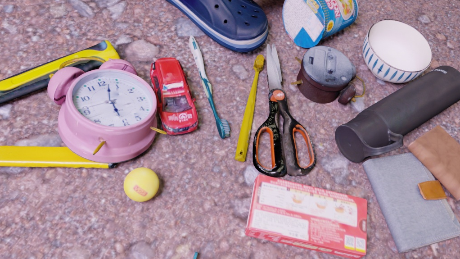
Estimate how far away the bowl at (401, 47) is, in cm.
71.1
